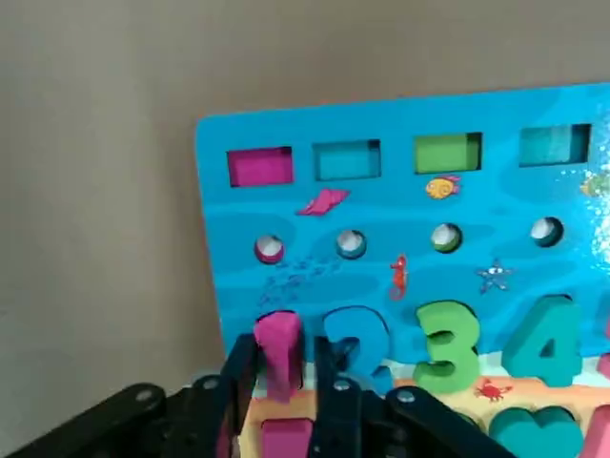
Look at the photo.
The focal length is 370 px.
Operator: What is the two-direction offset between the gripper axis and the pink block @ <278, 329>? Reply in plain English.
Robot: Depth aside, aligning with the pink block @ <278, 329> needs a move of 0.2 centimeters left and 1.5 centimeters up.
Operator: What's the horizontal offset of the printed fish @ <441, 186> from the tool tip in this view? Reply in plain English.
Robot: Compared with the fingertips, the printed fish @ <441, 186> sits off to the side by 6.2 centimeters right.
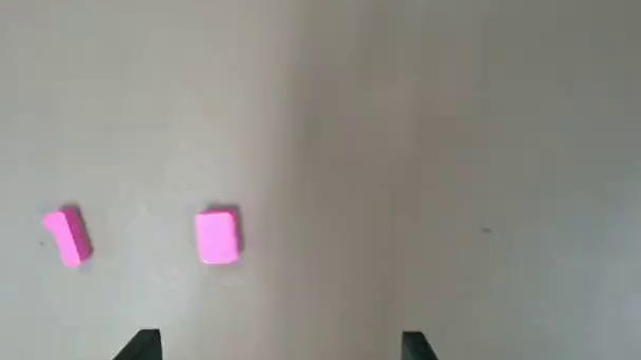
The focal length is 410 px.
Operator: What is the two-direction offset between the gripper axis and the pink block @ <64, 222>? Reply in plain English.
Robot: Depth aside, aligning with the pink block @ <64, 222> needs a move of 15.0 centimeters left and 2.5 centimeters up.
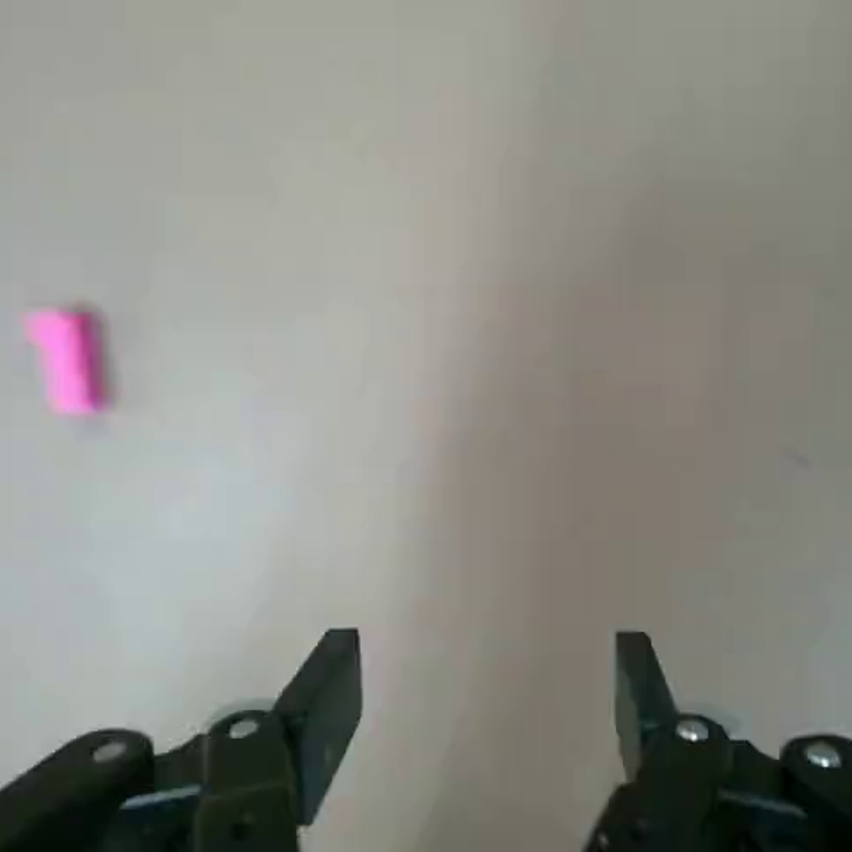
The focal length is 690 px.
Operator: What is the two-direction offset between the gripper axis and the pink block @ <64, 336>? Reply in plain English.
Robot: Depth aside, aligning with the pink block @ <64, 336> needs a move of 16.8 centimeters left and 7.5 centimeters up.
